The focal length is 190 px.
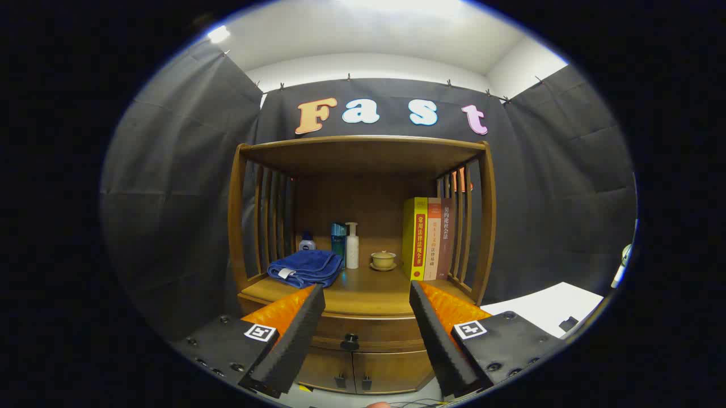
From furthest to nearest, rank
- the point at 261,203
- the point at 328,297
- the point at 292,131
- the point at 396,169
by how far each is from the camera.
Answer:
the point at 292,131
the point at 396,169
the point at 261,203
the point at 328,297

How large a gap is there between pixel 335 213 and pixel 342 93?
104.1cm

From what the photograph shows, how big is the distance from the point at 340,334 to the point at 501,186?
119.0 centimetres

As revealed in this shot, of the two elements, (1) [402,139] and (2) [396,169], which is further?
(2) [396,169]

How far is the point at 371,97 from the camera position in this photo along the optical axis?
1045 mm

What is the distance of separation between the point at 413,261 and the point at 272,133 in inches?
48.49

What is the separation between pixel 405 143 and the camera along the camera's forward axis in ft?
1.142

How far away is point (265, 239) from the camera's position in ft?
1.617

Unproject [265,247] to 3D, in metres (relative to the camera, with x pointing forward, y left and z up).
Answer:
(0.491, 0.310, -0.124)

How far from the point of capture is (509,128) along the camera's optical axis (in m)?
0.941

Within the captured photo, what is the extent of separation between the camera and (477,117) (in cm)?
97.2

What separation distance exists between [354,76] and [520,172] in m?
1.466

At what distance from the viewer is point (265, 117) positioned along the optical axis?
1044 mm

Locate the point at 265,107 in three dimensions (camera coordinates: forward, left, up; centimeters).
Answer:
(104.8, 79.0, 91.7)

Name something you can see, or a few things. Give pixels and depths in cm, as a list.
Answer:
- folded blue towel (305, 267): 45.9 cm
- wooden cabinet (363, 226): 69.9 cm
- dark round knob (349, 342): 30.4 cm
- saucer (389, 268): 61.2 cm
- top shelf (363, 148): 38.9 cm
- countertop (363, 292): 43.9 cm

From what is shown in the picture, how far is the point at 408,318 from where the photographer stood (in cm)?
31.1

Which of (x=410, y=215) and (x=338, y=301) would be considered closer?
(x=338, y=301)

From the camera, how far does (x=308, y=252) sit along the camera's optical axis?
55.1 cm
